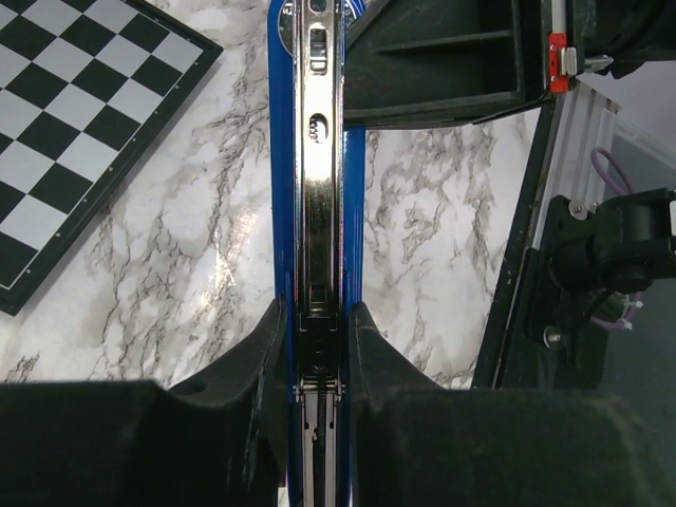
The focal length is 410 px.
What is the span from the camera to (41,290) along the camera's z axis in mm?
339

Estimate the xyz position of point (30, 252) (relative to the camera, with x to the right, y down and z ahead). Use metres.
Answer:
(-0.247, -0.004, 0.325)

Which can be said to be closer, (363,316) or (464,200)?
(363,316)

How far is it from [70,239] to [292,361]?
0.330 m

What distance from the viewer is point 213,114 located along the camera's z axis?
16.86 inches

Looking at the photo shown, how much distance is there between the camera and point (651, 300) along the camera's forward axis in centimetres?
53.7

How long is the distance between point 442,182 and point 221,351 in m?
0.312

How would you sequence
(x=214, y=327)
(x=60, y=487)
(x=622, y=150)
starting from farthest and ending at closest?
1. (x=622, y=150)
2. (x=214, y=327)
3. (x=60, y=487)

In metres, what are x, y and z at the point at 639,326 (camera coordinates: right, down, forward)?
(0.378, 0.087, 0.518)

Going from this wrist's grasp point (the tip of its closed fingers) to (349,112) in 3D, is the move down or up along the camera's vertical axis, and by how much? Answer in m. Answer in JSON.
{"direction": "up", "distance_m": 0.069}

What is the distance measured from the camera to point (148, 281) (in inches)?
14.38

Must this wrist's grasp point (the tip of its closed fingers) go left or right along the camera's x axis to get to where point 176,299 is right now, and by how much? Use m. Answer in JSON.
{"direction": "left", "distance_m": 0.140}

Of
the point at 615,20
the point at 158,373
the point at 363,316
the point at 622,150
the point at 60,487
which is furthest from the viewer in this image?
the point at 622,150

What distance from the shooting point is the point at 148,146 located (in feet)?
1.302

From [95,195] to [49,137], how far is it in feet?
0.213

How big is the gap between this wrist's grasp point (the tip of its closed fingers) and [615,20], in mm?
164

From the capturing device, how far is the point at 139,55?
15.67 inches

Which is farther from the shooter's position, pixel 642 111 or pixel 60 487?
pixel 642 111

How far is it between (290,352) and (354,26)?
0.110 meters

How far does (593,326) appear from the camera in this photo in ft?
1.624

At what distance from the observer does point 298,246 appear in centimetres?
12.2

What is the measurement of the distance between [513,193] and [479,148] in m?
0.073

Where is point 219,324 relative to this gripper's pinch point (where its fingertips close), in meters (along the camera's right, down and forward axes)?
(-0.104, 0.041, 0.224)

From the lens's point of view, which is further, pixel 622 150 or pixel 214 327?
pixel 622 150

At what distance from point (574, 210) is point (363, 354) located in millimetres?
540

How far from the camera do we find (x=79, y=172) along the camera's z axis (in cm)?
35.3

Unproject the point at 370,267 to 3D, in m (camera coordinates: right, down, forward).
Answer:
(0.031, 0.010, 0.434)
